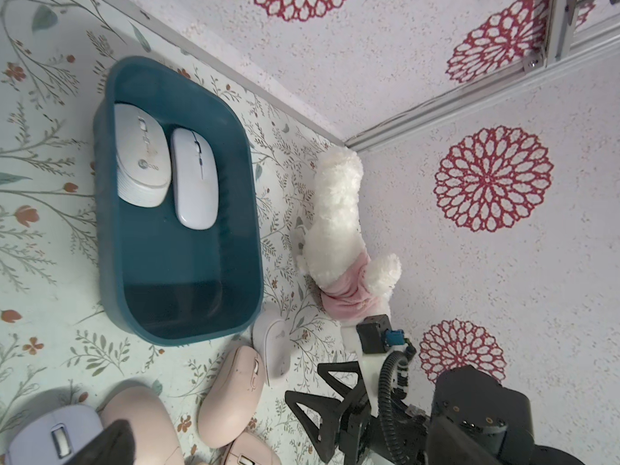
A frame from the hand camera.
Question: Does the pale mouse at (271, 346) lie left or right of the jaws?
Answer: Left.

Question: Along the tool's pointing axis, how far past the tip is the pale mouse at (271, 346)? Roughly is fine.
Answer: 25 centimetres.

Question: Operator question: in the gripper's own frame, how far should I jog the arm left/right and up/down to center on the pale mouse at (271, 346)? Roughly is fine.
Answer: 2 centimetres left / 19 centimetres down.

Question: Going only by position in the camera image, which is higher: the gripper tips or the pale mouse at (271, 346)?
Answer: The pale mouse at (271, 346).

